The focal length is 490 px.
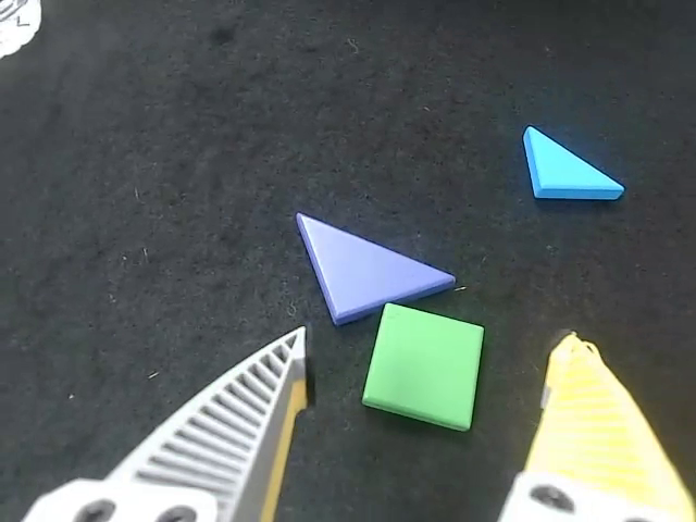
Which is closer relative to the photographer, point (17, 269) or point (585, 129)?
point (17, 269)

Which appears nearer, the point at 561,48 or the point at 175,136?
the point at 175,136

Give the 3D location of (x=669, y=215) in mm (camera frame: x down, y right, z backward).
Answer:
(-16, 136, -202)

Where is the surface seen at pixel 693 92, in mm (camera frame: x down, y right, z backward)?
(-78, 171, -236)

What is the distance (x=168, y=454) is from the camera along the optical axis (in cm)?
8.6

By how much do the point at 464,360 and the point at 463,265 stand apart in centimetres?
4.2

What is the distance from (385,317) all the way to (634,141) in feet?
0.477

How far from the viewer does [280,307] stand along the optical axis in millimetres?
182

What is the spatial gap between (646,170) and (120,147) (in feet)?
0.747

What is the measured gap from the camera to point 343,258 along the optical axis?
0.597 feet

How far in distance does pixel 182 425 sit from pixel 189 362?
8.3 cm

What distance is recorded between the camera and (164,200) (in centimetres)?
20.4

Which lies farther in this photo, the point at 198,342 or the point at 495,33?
the point at 495,33

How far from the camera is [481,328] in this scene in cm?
16.8

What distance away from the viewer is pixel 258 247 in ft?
0.636

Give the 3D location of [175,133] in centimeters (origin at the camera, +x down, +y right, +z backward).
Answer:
(-5.4, -7.2, -22.1)

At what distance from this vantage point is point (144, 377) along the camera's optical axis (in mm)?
169

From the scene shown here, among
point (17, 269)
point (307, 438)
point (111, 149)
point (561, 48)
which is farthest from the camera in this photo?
point (561, 48)

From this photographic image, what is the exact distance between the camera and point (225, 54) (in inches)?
9.63

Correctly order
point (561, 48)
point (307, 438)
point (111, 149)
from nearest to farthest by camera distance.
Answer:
point (307, 438), point (111, 149), point (561, 48)

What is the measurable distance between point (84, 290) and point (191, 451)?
0.396 feet

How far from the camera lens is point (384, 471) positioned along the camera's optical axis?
6.16 inches
